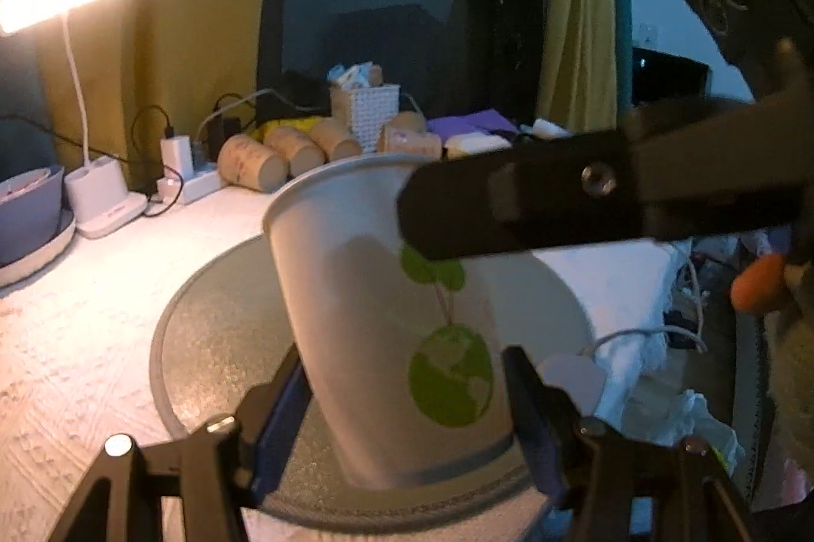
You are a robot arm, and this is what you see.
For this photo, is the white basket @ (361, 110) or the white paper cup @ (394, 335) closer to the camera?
the white paper cup
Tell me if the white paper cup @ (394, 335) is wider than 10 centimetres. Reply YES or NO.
NO
